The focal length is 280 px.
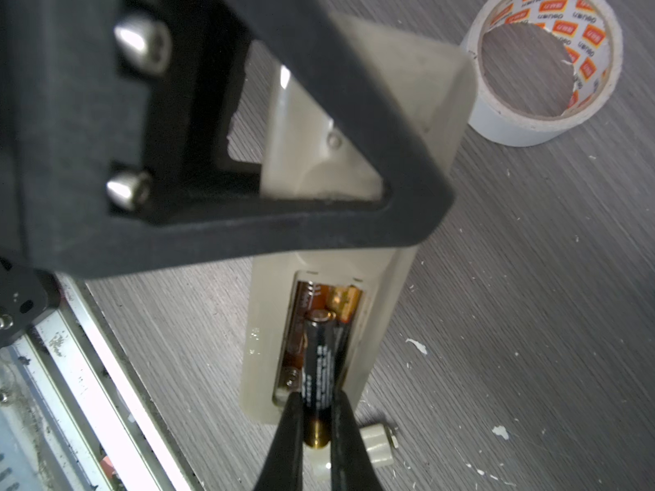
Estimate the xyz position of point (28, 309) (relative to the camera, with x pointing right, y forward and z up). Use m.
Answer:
(-0.218, 0.191, -0.044)

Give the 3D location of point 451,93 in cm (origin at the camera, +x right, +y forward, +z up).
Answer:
(2.8, 6.4, 3.2)

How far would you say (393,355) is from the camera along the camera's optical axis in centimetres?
19.1

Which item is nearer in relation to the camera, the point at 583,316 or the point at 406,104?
the point at 406,104

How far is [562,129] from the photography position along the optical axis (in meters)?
0.17

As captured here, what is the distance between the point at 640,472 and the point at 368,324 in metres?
0.24

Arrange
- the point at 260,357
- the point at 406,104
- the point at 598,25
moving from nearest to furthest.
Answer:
the point at 406,104 < the point at 260,357 < the point at 598,25

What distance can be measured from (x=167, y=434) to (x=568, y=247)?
306mm

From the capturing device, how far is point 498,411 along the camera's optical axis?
0.19 metres

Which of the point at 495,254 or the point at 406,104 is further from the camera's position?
the point at 495,254

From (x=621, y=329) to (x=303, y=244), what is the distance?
244 mm

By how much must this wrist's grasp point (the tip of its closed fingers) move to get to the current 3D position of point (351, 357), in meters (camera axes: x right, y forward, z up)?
(0.013, 0.000, 0.016)

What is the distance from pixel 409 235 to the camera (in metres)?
0.07

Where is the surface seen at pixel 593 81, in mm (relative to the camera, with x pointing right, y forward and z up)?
(167, 182, 97)

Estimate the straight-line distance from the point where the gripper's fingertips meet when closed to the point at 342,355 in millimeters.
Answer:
19

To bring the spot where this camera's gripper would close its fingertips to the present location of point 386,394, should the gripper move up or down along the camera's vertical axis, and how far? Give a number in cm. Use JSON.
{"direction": "down", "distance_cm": 4.4}

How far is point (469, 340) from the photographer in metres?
0.19

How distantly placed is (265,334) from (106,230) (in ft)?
0.17

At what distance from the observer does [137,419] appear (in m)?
0.19

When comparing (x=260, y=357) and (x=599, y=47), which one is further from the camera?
(x=599, y=47)

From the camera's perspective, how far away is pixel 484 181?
0.643 ft

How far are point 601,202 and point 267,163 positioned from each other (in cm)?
23.7

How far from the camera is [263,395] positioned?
98mm

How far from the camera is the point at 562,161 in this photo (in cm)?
19.6

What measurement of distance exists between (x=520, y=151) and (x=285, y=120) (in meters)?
0.20

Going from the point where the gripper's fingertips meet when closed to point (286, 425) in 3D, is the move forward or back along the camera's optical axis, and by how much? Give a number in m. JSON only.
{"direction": "back", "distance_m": 0.019}

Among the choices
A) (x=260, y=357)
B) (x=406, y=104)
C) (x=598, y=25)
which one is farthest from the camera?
(x=598, y=25)
